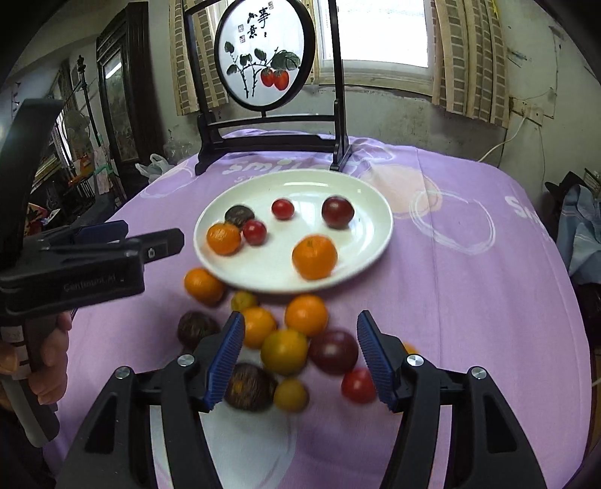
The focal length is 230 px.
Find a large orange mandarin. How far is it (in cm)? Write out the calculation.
Pixel: (314, 255)
Opposite edges: (292, 257), (337, 257)
Apparent size = 337 - 292 = 45 px
True size ≈ 4.6 cm
Distance from the camera = focal length · true size / apparent size = 230 · 4.6 / 45 = 23.5 cm
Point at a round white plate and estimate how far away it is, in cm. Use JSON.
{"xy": [259, 269], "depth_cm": 25.8}
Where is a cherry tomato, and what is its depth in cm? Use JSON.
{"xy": [357, 386], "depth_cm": 14.8}
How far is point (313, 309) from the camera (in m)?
0.189
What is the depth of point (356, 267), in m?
0.210
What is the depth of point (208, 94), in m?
0.906
